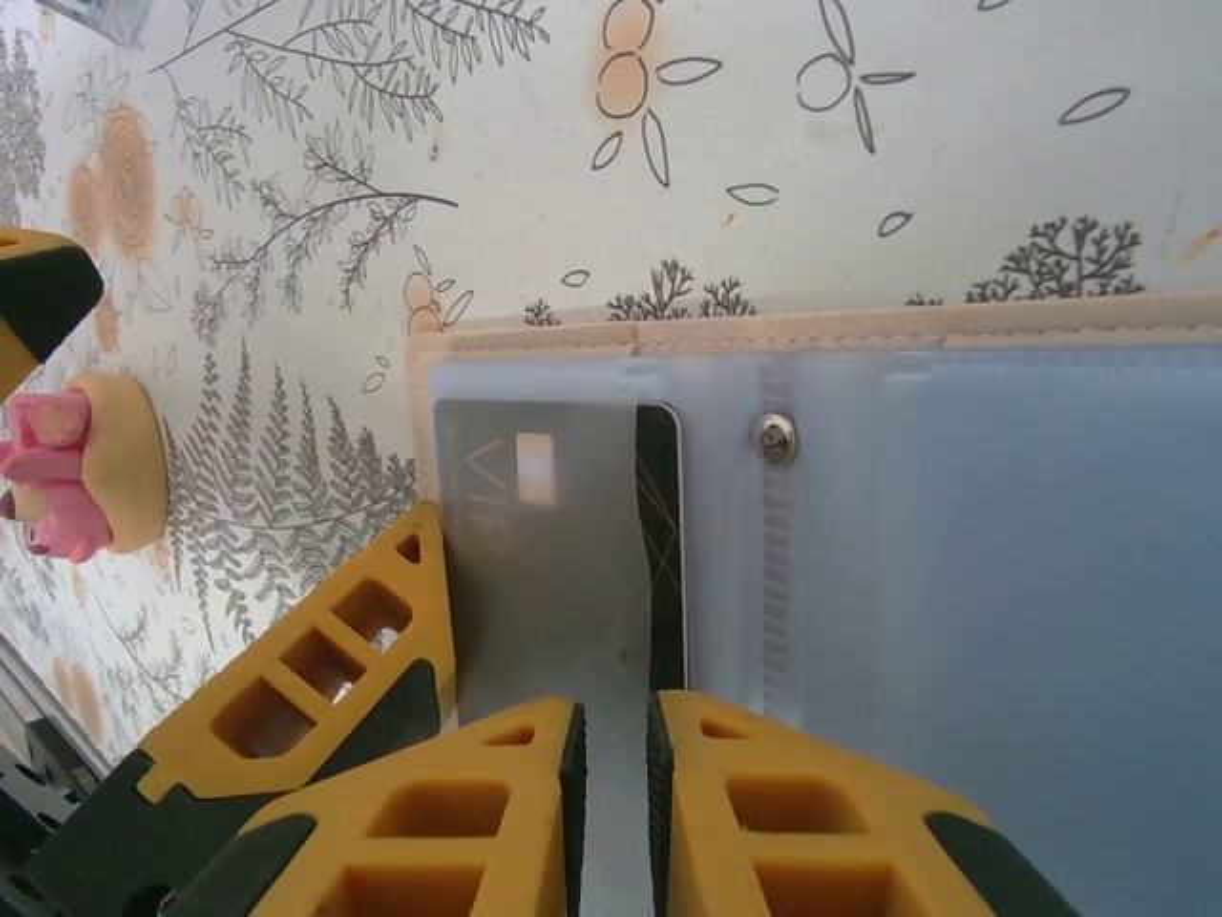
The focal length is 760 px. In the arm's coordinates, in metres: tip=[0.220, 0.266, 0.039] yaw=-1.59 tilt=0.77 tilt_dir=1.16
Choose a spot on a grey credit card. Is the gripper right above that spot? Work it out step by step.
Grey credit card: pixel (545, 554)
Going straight down, the gripper lands at: (719, 668)
Offset right in the image: about -0.035 m
Offset up in the image: about 0.010 m
Image right, in the arm's axes = (cos(yaw), sin(yaw)) = (cos(-1.59), sin(-1.59)) = (-0.019, -1.000)
Image up, in the arm's axes = (-sin(yaw), cos(yaw)) = (1.000, -0.019)
Move = offset right * image right + offset up * image up = -0.035 * (-0.019, -1.000) + 0.010 * (1.000, -0.019) = (0.011, 0.035) m
New position = tip + move = (0.220, 0.266) + (0.011, 0.035) = (0.231, 0.301) m
Distance to move = sqrt(0.011^2 + 0.035^2) = 0.037 m
Lined up (within 0.02 m)? 0.037 >= 0.02, so no
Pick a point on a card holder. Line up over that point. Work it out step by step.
Card holder: pixel (993, 575)
Going straight down, the gripper lands at: (719, 668)
Offset right in the image: about 0.036 m
Offset up in the image: about 0.023 m
Image right, in the arm's axes = (cos(yaw), sin(yaw)) = (cos(-1.59), sin(-1.59)) = (-0.019, -1.000)
Image up, in the arm's axes = (-sin(yaw), cos(yaw)) = (1.000, -0.019)
Move = offset right * image right + offset up * image up = 0.036 * (-0.019, -1.000) + 0.023 * (1.000, -0.019) = (0.022, -0.036) m
New position = tip + move = (0.220, 0.266) + (0.022, -0.036) = (0.242, 0.230) m
Distance to move = sqrt(0.022^2 + (-0.036)^2) = 0.042 m
Lined up before the move (within 0.02 m)? 0.042 >= 0.02, so no
